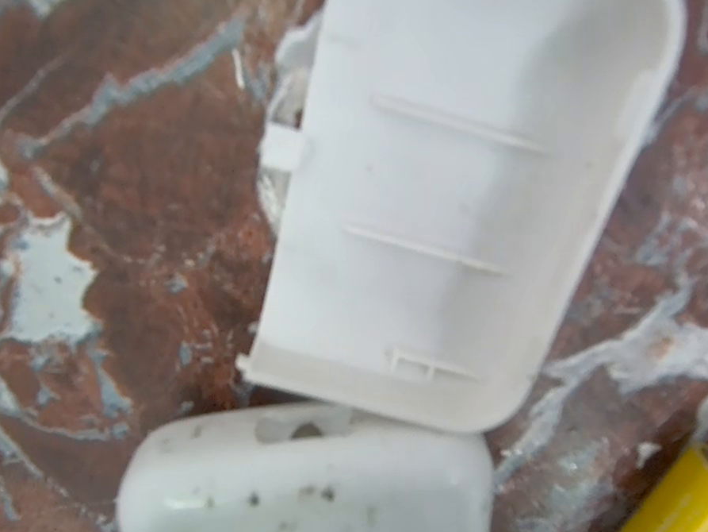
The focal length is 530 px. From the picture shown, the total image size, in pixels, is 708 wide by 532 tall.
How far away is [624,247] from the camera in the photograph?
0.255ft

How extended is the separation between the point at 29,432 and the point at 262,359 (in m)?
0.049

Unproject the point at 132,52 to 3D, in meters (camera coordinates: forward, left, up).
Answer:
(0.069, 0.029, 0.025)

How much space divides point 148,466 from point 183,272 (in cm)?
2.6

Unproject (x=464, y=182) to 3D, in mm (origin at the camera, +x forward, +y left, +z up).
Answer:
(72, -14, 10)

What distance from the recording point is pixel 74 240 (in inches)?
3.04

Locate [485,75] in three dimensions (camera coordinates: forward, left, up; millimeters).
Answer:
(67, -16, 21)

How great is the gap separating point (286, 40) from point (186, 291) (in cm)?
3.6

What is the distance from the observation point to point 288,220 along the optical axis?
0.243ft

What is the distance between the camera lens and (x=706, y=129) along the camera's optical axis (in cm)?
7.2

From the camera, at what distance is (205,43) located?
69 mm

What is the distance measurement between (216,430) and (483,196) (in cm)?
4.8

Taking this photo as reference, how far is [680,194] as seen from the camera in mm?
75

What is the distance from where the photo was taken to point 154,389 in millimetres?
86

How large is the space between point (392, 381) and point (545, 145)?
0.117 feet

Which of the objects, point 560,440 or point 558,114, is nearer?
point 558,114

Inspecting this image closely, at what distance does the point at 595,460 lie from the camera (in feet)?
0.295

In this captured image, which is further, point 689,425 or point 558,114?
point 689,425

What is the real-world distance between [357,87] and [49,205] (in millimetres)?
47

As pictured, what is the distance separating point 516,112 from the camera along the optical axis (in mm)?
68
